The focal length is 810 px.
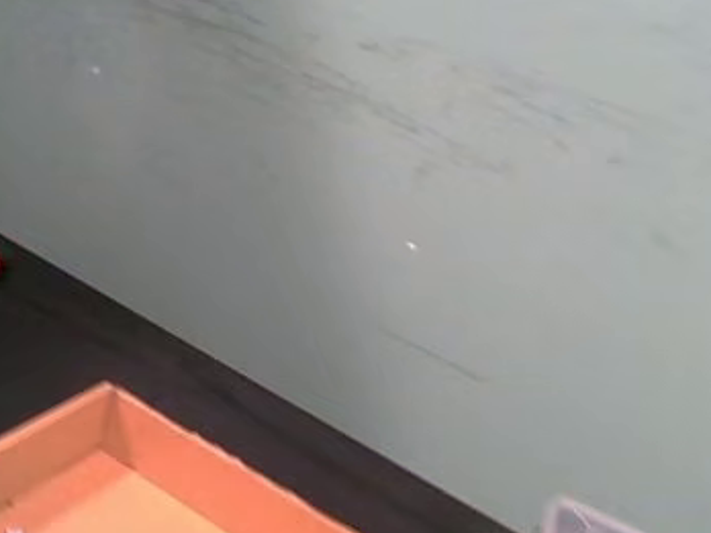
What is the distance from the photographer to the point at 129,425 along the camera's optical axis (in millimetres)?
402

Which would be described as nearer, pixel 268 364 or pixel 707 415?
pixel 707 415

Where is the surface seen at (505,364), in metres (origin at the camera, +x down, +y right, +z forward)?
(0.089, 0.132, 0.743)

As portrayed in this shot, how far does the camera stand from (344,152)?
0.759 metres

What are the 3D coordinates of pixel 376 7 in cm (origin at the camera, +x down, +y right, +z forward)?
(-22.6, 1.7, 71.7)

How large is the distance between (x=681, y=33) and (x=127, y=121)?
1.738ft

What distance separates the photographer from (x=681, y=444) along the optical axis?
69.6 centimetres

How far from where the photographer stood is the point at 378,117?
73.7cm

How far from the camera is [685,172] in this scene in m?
0.650

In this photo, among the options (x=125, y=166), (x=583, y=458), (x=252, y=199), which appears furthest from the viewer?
(x=125, y=166)

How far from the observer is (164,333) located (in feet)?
1.767

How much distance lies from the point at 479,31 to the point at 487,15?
0.046 feet

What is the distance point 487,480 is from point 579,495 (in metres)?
0.082

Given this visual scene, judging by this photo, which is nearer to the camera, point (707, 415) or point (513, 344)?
point (707, 415)

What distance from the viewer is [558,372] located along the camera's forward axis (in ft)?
2.376

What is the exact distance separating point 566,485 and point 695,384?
0.145 meters

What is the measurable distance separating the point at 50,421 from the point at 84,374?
0.109 metres

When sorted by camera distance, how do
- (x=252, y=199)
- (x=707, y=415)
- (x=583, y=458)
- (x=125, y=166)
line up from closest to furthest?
(x=707, y=415)
(x=583, y=458)
(x=252, y=199)
(x=125, y=166)

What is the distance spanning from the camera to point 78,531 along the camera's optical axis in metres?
0.357

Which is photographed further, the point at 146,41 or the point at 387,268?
the point at 146,41

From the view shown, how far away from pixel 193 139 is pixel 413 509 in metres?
0.490

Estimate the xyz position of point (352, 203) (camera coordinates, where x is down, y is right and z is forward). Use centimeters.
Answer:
(-5.9, -0.5, 76.7)

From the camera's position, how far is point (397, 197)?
0.748 metres
